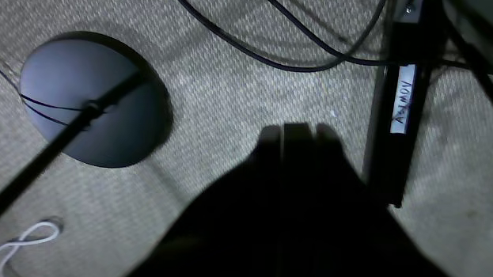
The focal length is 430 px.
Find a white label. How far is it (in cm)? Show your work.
Pixel: (402, 119)
Opposite edges: (397, 134), (408, 64)
Span in the image = √((408 - 397)² + (134 - 64)²) = 71 px
True span ≈ 11.3 cm
Distance = focal length × true span / span in the image = 430 × 11.3 / 71 = 68.4 cm
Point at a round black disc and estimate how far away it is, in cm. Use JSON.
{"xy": [96, 99], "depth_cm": 72.4}
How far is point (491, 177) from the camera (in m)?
0.75
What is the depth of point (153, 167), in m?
0.82
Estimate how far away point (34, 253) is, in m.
1.03
